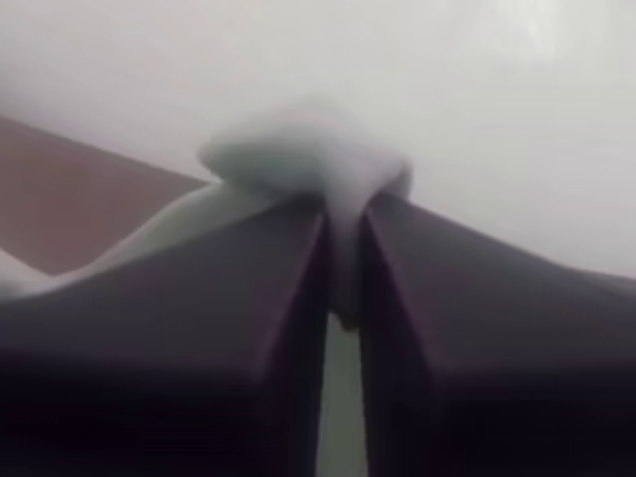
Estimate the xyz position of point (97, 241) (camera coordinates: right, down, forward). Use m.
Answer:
(-0.101, 0.005, 0.334)

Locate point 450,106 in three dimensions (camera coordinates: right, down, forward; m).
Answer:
(0.094, -0.092, 0.513)

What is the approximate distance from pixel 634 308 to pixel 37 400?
44 millimetres

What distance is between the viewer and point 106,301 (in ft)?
0.193

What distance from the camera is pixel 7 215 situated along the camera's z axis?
1.146ft

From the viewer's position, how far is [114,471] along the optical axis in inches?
1.73

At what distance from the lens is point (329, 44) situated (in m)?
0.513

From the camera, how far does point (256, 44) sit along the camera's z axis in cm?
54.3

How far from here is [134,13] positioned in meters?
0.573

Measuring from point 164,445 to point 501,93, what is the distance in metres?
0.474

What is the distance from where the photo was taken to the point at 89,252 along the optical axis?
1.091ft

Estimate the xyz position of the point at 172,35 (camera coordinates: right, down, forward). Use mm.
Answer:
(-118, -160, 573)

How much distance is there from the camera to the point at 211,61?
22.71 inches

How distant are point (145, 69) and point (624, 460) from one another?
621 mm

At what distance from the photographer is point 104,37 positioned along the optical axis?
61.2 centimetres

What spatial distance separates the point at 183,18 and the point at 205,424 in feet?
1.801
